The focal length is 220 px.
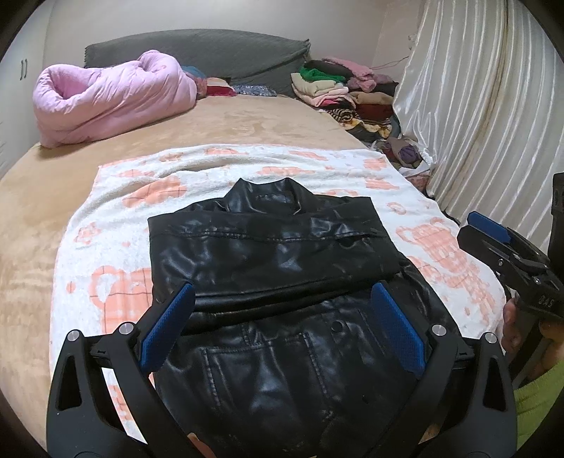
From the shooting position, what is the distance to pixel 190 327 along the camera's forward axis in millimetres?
222

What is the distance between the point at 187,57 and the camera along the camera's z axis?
1304 mm

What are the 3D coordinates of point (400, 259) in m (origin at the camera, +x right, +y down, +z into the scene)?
(0.226, 0.066, 0.366)

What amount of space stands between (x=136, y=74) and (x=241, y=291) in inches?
38.22

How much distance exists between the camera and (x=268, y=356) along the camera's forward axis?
8.57 inches

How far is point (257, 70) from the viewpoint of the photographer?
158.0 cm

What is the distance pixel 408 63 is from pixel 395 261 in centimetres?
208.5

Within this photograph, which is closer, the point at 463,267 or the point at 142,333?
the point at 142,333

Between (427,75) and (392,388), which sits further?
(427,75)

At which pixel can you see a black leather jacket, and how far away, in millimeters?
[275, 268], 306 millimeters

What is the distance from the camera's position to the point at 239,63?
4.916 feet

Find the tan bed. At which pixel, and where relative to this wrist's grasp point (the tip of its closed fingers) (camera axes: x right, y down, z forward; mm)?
(247,120), offset (-165, -532, 806)

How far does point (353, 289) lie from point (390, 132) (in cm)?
190.3

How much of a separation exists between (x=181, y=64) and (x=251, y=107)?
96.2cm

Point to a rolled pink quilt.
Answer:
[113, 102]

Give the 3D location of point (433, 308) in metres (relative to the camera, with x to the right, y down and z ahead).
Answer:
(0.261, 0.145, 0.287)

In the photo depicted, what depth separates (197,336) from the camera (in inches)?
8.72

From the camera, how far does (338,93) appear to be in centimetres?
147.3

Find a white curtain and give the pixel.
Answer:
(476, 106)

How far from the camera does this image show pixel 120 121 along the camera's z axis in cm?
62.6

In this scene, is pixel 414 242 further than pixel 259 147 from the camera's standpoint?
No
